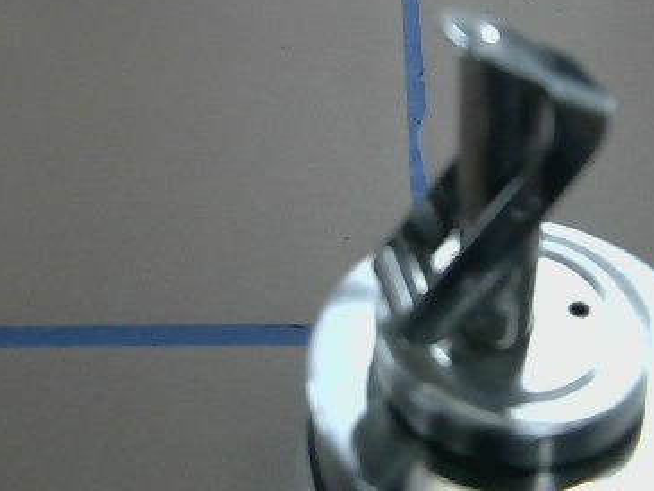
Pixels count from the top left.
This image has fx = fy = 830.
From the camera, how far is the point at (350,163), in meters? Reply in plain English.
From the viewpoint of this photo, the point at (350,163) is 0.391 meters away.
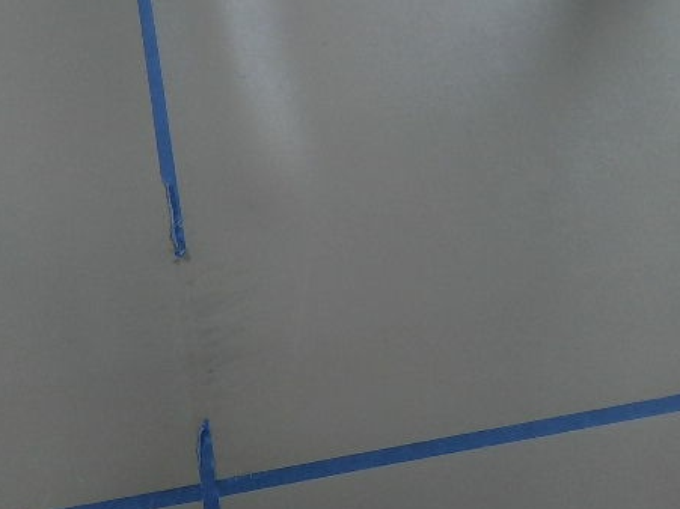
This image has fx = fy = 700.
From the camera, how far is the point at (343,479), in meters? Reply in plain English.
From the viewpoint of this photo, the point at (343,479) is 0.421 meters away.
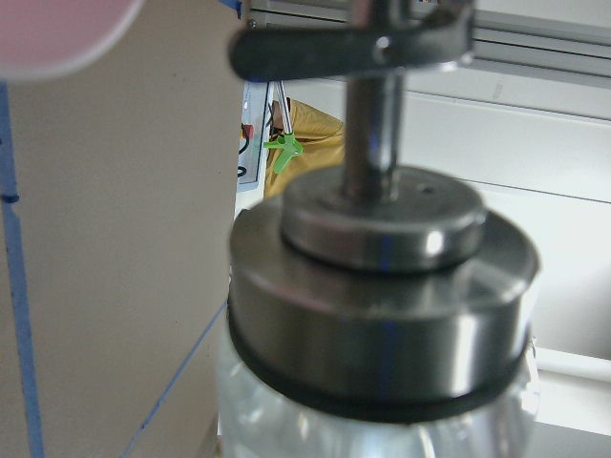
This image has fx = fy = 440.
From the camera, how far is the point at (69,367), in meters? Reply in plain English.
From the viewpoint of this photo, the point at (69,367) is 0.285 meters away.
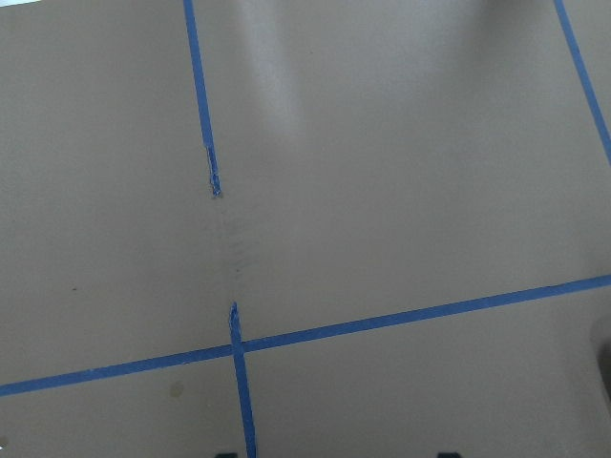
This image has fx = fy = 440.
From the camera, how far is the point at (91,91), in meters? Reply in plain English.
From the viewpoint of this photo, the point at (91,91) is 0.464 meters away.
